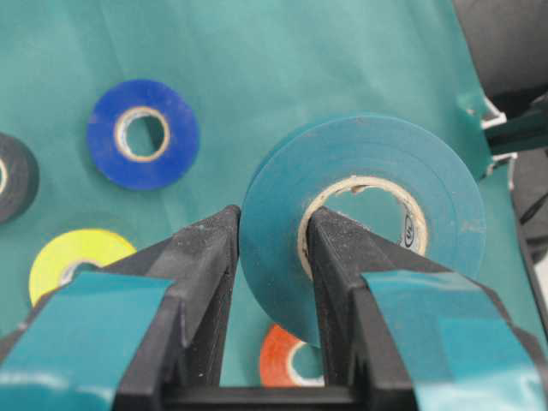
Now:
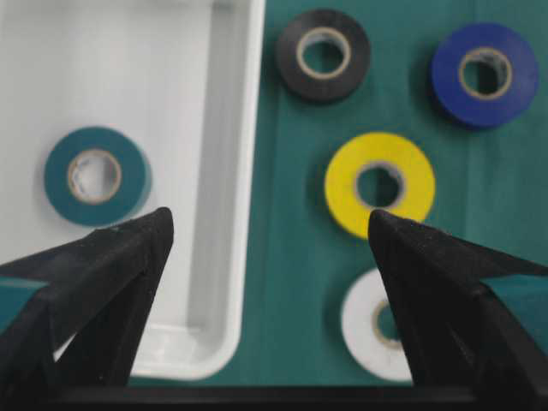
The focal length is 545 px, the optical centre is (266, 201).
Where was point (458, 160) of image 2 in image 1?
[159, 221]
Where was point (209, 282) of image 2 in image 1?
out of view
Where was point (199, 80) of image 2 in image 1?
out of view
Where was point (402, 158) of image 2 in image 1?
[94, 249]
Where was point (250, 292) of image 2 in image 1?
out of view
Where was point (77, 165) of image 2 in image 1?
out of view
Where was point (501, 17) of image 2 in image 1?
[149, 63]
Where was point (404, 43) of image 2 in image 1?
[65, 127]
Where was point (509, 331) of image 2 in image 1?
on the gripper
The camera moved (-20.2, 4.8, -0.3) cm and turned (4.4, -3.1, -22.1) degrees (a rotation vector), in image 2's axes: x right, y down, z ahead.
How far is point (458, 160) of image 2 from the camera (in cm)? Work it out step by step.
In image 1: (159, 221)
Lens distortion: small
Without the rotation = (159, 221) rotated by (-4.4, 3.1, 22.1) degrees = (181, 226)
Disparity in x = 181 − 458 = -277 px
Pixels from centre = 181 − 266 = -85 px
Depth = (focal length × move right − pixels from centre × move ahead) ÷ disparity = (545 × (-20.2) − (-85) × (-0.3)) ÷ (-277) = (-11009 − 25.5) ÷ (-277) = -11034.5 ÷ (-277) = 39.8 cm
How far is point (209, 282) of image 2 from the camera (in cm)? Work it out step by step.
In image 1: out of view, so can't triangulate
Depth ≈ 38.8 cm
